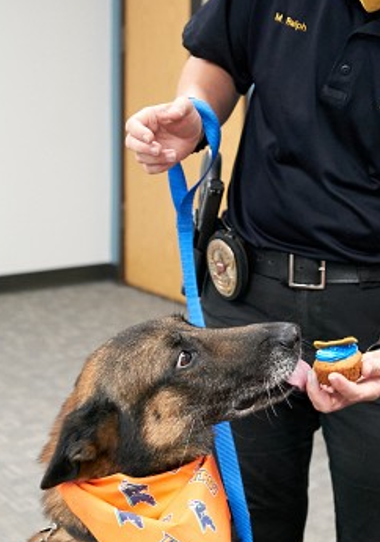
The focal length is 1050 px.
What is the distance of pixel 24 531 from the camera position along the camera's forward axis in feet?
10.6

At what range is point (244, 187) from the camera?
1913mm

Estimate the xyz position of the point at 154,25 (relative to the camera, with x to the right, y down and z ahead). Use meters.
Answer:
(-0.19, -1.33, 5.84)

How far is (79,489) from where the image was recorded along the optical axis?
1561mm

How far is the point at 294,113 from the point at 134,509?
0.70 m

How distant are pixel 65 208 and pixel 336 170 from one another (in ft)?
15.1

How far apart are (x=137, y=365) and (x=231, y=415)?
171 millimetres

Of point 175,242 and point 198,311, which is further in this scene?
point 175,242

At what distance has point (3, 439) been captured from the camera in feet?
13.1

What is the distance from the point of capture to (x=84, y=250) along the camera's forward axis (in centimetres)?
635

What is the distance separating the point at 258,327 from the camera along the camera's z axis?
1696mm

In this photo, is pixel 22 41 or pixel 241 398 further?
pixel 22 41

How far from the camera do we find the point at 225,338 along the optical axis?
170cm

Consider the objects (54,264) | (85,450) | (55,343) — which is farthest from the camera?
(54,264)

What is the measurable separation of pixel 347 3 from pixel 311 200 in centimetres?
32

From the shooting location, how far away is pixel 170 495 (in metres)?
1.61

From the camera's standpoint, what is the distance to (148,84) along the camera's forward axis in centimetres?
596

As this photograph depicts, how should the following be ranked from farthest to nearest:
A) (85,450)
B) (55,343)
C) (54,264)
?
(54,264)
(55,343)
(85,450)

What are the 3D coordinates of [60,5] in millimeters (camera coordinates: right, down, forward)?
(-720, -1477, 5992)

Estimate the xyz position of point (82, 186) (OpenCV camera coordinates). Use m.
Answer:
(-0.63, -0.50, 6.27)

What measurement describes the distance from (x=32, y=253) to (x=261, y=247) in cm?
444

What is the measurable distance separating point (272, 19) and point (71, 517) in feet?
2.93
